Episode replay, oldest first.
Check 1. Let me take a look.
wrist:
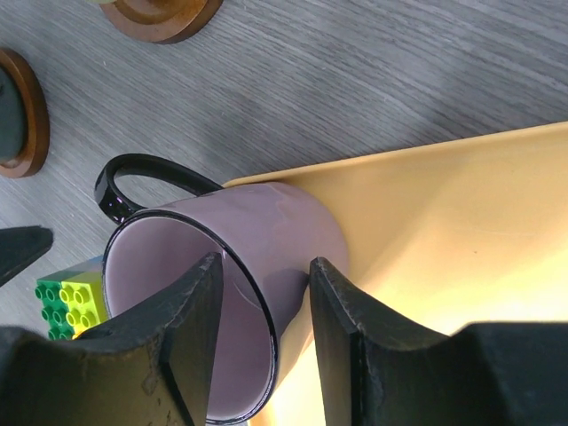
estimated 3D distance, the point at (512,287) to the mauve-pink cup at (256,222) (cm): 11.5
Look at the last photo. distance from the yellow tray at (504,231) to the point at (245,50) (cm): 15.4
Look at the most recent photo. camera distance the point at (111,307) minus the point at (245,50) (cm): -3.8
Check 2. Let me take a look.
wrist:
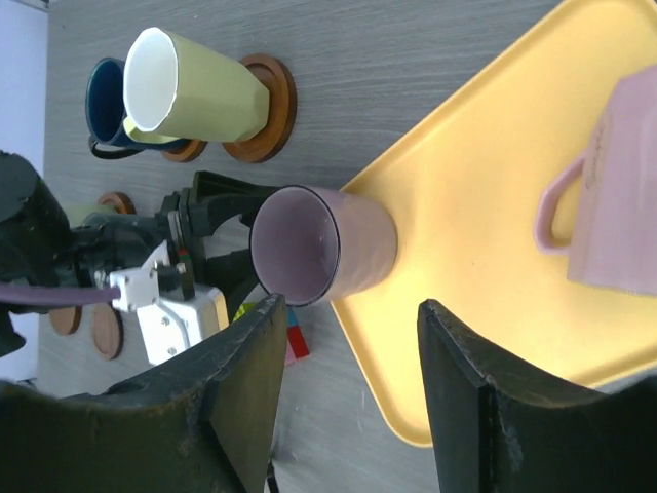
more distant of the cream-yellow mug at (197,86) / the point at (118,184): point at (118,184)
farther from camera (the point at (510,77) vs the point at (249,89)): point at (249,89)
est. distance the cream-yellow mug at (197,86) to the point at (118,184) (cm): 35.2
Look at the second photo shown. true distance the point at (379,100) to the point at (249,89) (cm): 12.2
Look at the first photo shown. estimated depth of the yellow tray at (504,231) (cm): 16.4
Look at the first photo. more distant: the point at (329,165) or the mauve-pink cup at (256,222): point at (329,165)
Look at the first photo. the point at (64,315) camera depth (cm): 24.9
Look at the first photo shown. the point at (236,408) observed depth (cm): 14.5
